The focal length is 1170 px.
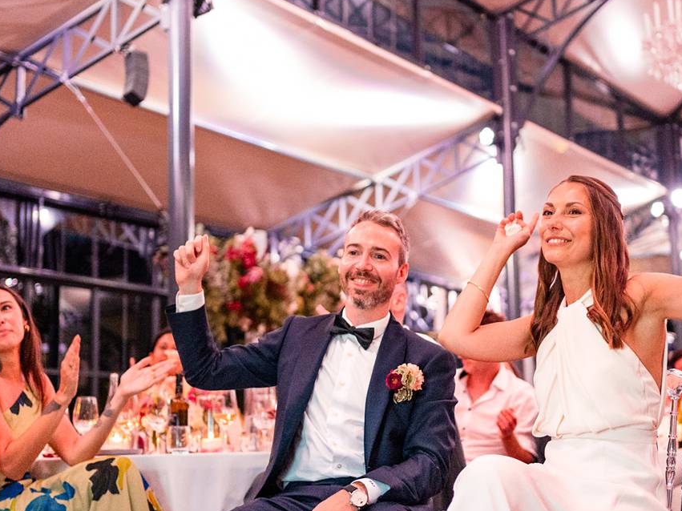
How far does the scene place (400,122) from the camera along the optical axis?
1225 centimetres

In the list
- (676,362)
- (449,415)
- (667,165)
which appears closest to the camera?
(449,415)

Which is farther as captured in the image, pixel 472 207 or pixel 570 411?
pixel 472 207

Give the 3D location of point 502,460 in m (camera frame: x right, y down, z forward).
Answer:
(0.34, 0.43, 2.46)

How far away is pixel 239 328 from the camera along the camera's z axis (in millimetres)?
7784

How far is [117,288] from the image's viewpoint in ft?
40.3

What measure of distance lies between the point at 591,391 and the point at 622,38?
40.9 feet

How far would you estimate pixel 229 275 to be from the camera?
23.7 feet

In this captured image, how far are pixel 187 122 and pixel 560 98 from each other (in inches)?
304

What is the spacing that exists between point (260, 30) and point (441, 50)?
2798 mm

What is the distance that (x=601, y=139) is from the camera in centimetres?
1526

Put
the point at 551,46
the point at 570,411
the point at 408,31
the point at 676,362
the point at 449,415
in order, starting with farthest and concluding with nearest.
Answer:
the point at 551,46 > the point at 408,31 > the point at 676,362 > the point at 449,415 > the point at 570,411

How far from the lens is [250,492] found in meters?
3.41

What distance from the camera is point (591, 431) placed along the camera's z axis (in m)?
2.65

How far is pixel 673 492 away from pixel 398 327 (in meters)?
0.99

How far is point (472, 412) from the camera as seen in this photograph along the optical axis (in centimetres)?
546

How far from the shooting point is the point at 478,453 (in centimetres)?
534

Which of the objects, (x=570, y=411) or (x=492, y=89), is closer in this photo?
(x=570, y=411)

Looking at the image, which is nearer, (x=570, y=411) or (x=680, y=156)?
(x=570, y=411)

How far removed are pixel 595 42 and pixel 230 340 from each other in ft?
25.1

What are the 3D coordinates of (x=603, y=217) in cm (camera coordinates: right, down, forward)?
(63, -9, 281)

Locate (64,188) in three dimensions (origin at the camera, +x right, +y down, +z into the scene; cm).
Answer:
(-267, -65, 1150)

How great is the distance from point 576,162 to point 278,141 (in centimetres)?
467
